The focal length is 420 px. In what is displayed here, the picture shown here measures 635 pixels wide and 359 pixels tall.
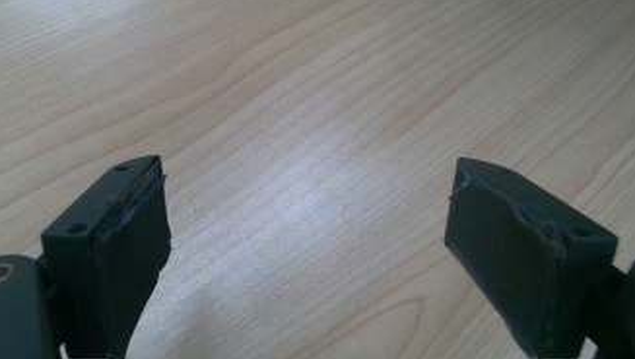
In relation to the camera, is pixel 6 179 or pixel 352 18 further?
pixel 352 18

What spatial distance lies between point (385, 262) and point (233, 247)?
0.055 m

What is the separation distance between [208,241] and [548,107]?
16.5cm

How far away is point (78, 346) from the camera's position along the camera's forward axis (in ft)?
0.237

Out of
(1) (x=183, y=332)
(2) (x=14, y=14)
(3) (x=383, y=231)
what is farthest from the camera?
(2) (x=14, y=14)

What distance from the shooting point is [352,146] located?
17.6 centimetres

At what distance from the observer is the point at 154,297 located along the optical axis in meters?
0.136

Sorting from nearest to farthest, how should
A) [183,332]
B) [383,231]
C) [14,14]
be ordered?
[183,332]
[383,231]
[14,14]

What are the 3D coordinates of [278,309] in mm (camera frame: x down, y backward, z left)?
(44, -141, 13)

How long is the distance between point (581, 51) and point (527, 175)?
0.089 metres

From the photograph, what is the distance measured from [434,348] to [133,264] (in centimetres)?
10.5

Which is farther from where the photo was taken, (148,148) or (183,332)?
(148,148)

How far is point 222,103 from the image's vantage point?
176 millimetres

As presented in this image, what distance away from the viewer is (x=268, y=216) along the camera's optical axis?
0.156 metres

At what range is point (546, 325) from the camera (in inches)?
3.15

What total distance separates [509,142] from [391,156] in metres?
0.055

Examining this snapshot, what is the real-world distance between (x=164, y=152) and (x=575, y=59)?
8.05 inches

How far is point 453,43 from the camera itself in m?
0.215

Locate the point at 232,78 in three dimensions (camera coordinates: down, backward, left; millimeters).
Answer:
(-44, -183, 38)

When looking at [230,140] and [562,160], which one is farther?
[562,160]

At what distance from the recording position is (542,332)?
8.1 cm

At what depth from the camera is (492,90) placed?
0.204 m

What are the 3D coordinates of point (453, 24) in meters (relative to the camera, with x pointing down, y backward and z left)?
(-0.079, -0.222, -0.068)
